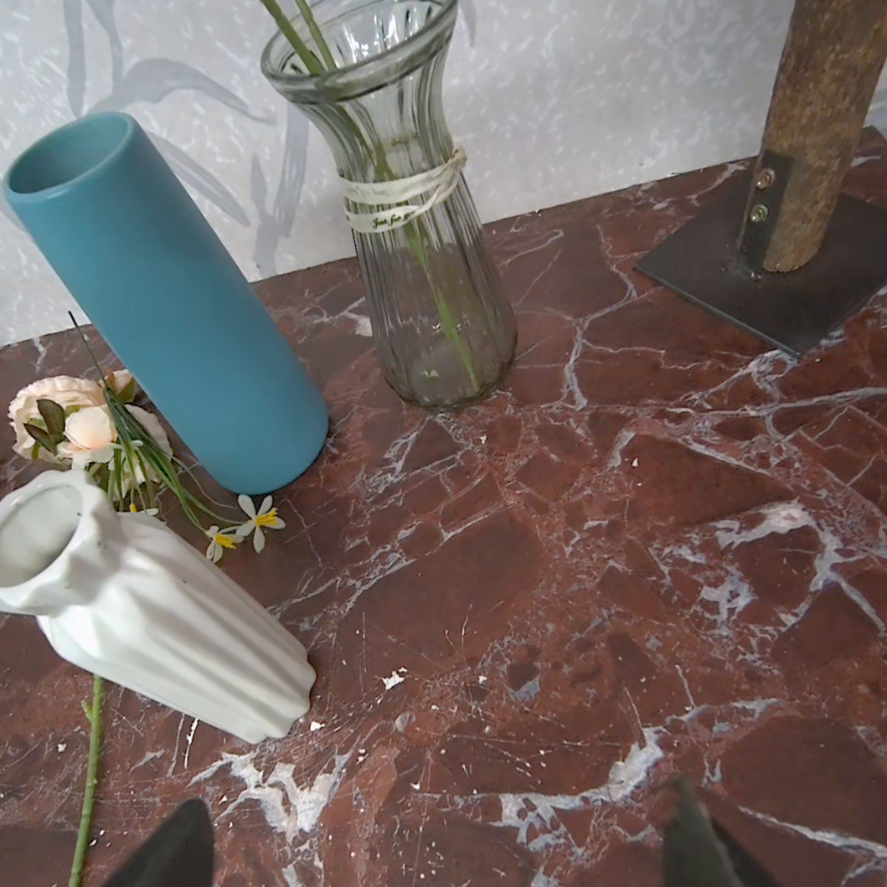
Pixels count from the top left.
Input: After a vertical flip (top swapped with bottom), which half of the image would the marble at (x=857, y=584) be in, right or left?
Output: right
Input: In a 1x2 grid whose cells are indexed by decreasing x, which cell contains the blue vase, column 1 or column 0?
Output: column 1
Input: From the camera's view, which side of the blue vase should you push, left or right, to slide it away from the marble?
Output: right
